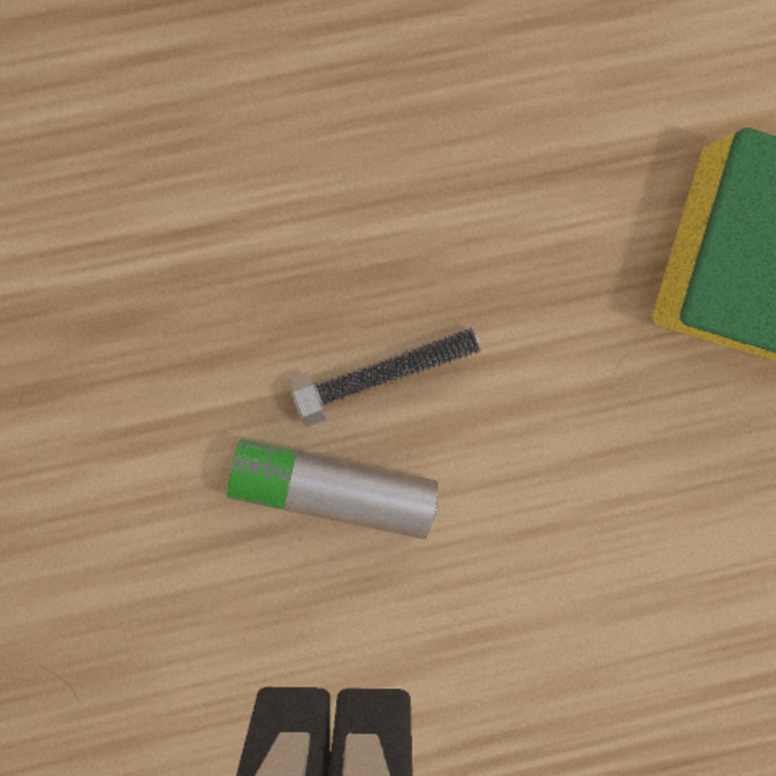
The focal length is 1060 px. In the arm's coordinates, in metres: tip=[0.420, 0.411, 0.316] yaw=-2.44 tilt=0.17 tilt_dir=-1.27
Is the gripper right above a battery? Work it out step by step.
Battery: at (332, 489)
Where the gripper would land: (326, 488)
Error right in the image ≈ 0.002 m
Error up in the image ≈ -0.001 m
Image right, in the arm's axes = (cos(yaw), sin(yaw)) = (cos(-2.44), sin(-2.44)) = (-0.764, -0.645)
Image up, in the arm's axes = (-sin(yaw), cos(yaw)) = (0.645, -0.764)
Move = error right · image right + error up · image up = 0.002 · (-0.764, -0.645) + (-0.001) · (0.645, -0.764) = (-0.002, -0.001) m
Goal = tip + move = (0.420, 0.411) + (-0.002, -0.001) = (0.418, 0.410) m
Length of the move = √((-0.002)² + (-0.001)²) = 0.002 m
Lined up (within 0.02 m)? 0.002 < 0.02, so yes
